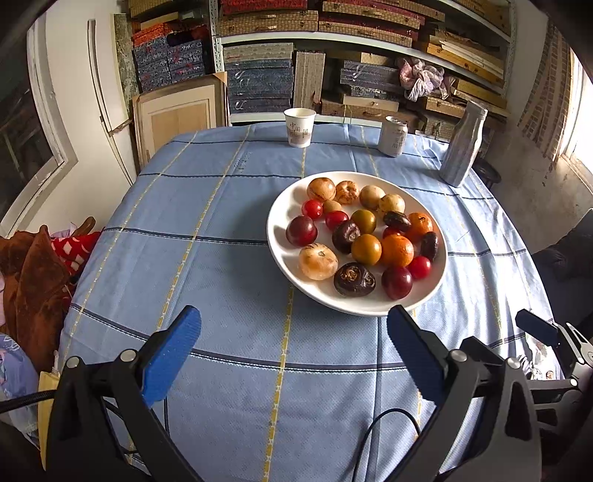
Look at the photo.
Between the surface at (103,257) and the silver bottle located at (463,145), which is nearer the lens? The surface at (103,257).
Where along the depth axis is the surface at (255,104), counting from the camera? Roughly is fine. 1168 millimeters.
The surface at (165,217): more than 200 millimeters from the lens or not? Yes.
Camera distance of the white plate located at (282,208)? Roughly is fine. 322 millimeters.
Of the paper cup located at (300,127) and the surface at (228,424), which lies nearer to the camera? The surface at (228,424).
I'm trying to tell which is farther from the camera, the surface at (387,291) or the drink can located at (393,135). The drink can located at (393,135).
